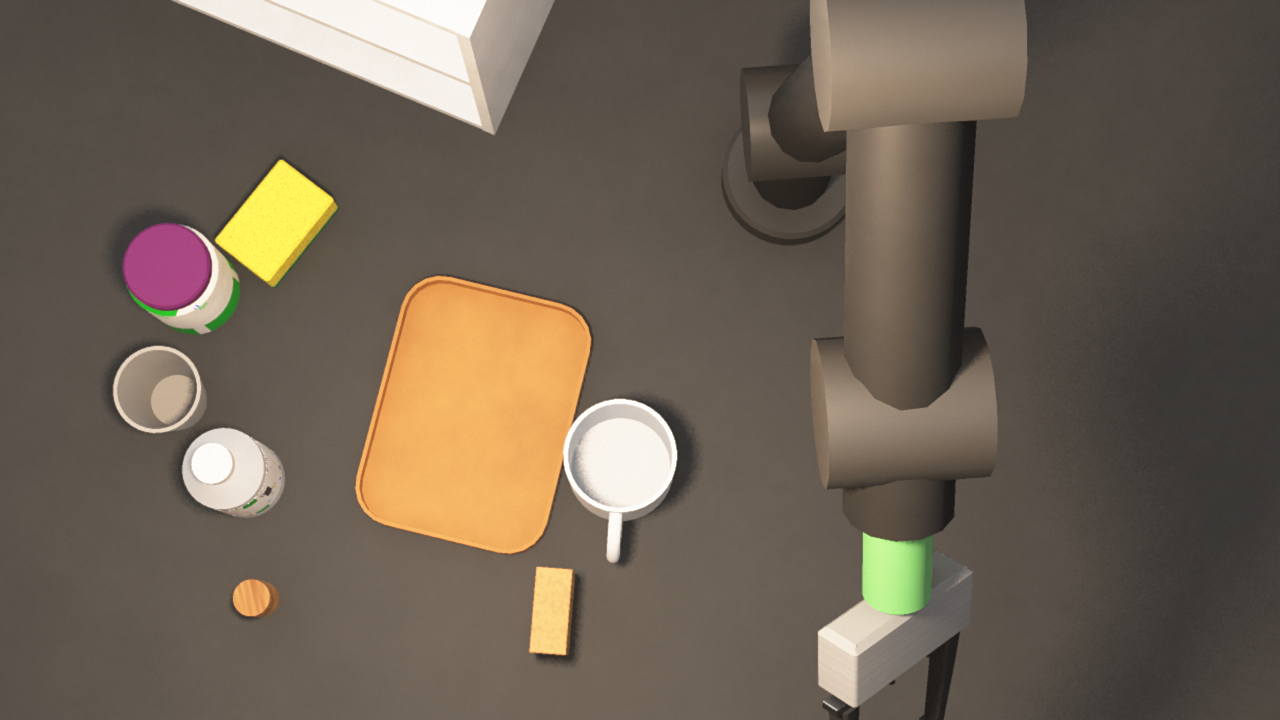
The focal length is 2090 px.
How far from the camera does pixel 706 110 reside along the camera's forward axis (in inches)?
68.73

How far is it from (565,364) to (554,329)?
0.030 m

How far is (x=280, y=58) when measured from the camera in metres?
1.751

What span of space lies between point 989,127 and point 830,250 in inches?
6.70

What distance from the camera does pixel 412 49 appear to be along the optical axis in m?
1.605

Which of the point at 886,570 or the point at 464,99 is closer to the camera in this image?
the point at 886,570

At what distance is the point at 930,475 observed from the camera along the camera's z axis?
1154mm

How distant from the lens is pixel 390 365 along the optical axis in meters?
1.698

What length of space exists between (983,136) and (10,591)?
88.0 centimetres

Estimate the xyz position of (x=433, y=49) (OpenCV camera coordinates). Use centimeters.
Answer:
(-15.9, -23.9, 160.5)

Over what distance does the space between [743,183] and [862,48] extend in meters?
0.729

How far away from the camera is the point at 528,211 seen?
1.733 meters

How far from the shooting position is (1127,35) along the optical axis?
1.756 meters

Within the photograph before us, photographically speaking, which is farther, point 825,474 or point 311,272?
point 311,272

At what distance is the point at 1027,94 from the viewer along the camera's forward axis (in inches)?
68.85

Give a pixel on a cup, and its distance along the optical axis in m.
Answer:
(159, 390), 1.707 m

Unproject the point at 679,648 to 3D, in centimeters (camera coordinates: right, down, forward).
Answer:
(3.2, 23.2, 168.3)

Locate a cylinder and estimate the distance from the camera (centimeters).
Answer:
[255, 598], 164.3 centimeters

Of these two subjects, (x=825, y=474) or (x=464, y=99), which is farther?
(x=464, y=99)
